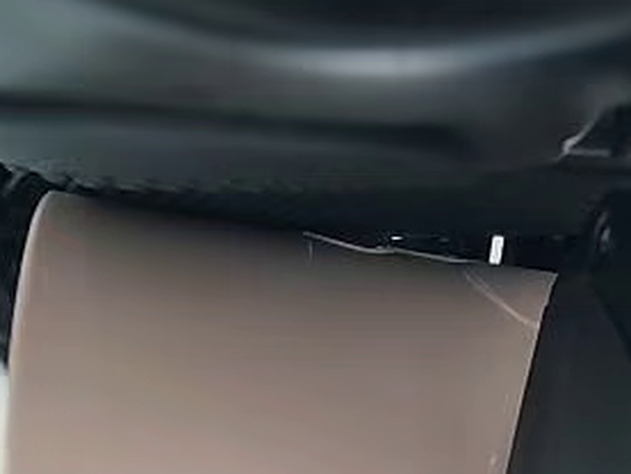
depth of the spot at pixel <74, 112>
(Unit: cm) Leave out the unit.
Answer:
6.8
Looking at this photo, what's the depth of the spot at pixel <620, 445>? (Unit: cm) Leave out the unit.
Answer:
6.2
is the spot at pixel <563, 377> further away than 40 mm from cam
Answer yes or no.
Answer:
Yes.
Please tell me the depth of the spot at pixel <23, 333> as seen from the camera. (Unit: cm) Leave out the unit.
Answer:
9.4
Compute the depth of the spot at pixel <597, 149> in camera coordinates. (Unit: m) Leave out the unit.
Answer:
0.067
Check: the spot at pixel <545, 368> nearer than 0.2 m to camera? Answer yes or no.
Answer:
Yes.
